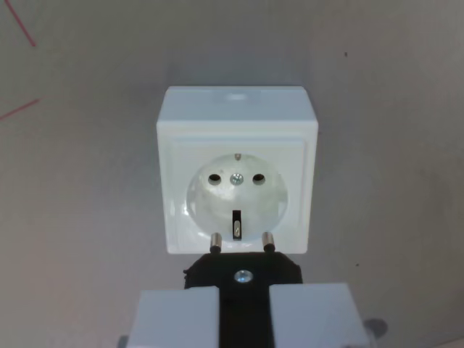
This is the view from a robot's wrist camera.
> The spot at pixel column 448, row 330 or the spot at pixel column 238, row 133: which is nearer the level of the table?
spot at pixel column 448, row 330
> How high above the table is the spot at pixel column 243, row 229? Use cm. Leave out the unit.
4.4
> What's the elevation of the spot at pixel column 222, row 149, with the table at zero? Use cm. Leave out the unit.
5.1
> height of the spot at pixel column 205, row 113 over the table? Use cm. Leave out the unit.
4.0
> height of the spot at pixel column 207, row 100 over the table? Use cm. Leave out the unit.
2.5
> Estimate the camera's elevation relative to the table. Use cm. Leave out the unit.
20.1
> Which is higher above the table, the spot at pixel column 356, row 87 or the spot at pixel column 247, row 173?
spot at pixel column 247, row 173
